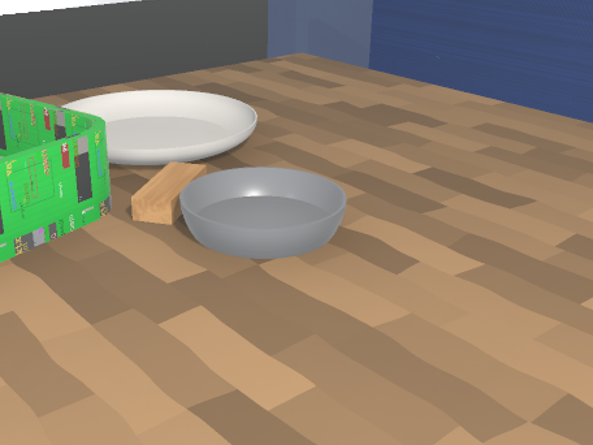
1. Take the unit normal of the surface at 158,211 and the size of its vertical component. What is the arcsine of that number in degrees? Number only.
0
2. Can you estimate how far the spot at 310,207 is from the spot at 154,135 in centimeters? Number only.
19.2
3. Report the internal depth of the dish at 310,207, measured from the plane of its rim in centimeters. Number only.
1.8
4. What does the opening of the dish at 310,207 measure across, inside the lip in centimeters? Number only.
9.8
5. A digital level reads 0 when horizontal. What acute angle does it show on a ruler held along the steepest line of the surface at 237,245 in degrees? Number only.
70
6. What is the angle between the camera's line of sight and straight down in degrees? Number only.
66
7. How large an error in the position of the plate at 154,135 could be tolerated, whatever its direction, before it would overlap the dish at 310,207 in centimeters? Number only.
5.5
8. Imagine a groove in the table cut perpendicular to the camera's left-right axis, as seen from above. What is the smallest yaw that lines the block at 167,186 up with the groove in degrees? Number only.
12
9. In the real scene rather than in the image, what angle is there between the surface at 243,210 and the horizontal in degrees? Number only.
0
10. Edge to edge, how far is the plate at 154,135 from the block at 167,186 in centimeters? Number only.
1.1
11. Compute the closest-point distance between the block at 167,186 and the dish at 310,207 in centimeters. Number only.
0.5
